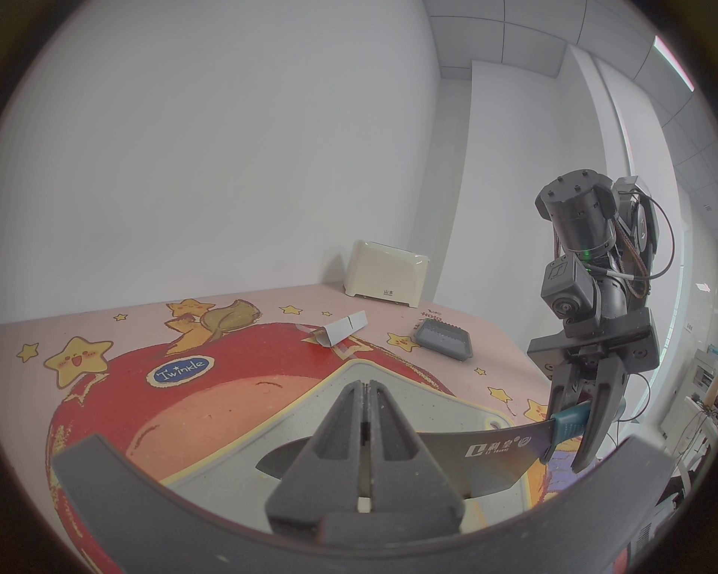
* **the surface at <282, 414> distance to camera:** 12.4cm.
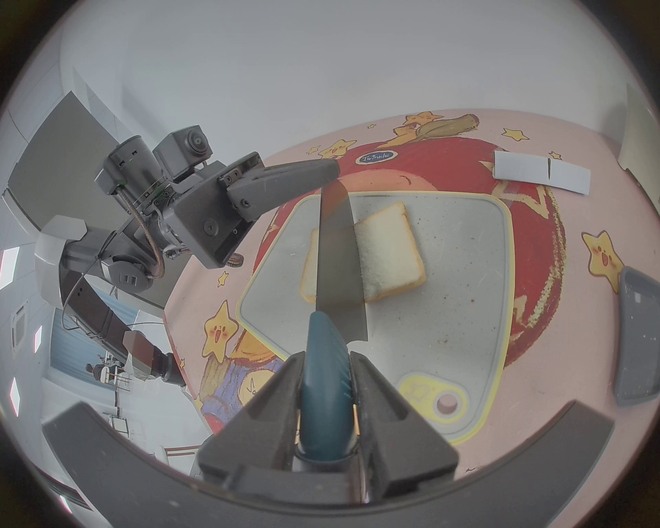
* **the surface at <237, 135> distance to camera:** 48.9cm.
